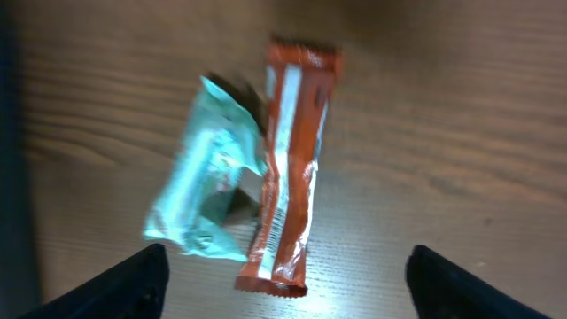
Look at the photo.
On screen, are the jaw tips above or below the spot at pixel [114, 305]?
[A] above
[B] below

A

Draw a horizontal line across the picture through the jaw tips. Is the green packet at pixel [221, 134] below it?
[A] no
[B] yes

A

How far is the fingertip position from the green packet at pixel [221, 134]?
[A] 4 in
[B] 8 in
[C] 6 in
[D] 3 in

A

